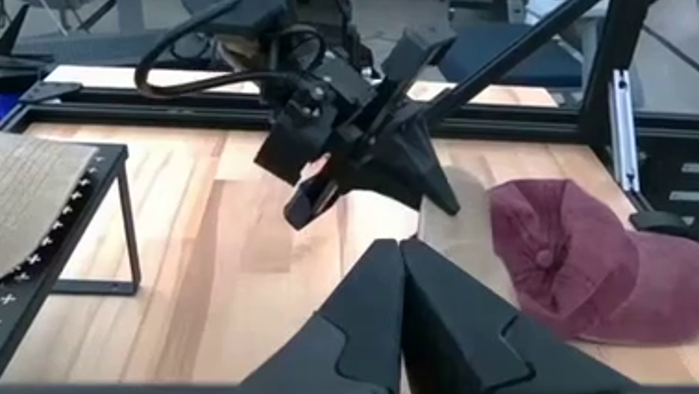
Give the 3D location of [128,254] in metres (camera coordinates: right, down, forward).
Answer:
(-0.187, 0.048, 0.509)

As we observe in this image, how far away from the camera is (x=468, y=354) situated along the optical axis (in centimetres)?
6.7

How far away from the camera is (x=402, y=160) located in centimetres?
39.9

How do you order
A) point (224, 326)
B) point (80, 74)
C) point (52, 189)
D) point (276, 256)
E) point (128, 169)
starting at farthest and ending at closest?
point (80, 74) > point (128, 169) > point (276, 256) > point (224, 326) > point (52, 189)

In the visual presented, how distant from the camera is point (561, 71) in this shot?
1.526 metres

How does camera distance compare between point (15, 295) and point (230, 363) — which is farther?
point (230, 363)

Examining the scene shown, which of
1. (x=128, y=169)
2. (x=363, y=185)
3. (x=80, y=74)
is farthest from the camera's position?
(x=80, y=74)

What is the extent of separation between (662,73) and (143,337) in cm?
353.8

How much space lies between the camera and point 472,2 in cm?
466.6

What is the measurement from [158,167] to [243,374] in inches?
12.71

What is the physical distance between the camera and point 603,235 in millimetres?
503

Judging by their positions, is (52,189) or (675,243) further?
(675,243)

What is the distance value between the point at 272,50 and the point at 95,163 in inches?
6.23

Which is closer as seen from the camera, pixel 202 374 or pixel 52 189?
pixel 52 189

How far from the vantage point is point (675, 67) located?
3408 mm

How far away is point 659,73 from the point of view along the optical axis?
10.921 feet

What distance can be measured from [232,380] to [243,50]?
24.1 cm

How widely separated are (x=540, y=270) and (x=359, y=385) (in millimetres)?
497

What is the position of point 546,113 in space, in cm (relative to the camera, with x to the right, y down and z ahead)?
(27.9, -11.8, 84.3)

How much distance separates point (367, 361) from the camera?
0.064 metres

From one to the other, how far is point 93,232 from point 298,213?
0.247 meters

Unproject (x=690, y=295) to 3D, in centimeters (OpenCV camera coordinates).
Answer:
(28.7, 8.2, 50.6)

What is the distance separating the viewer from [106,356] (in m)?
0.462
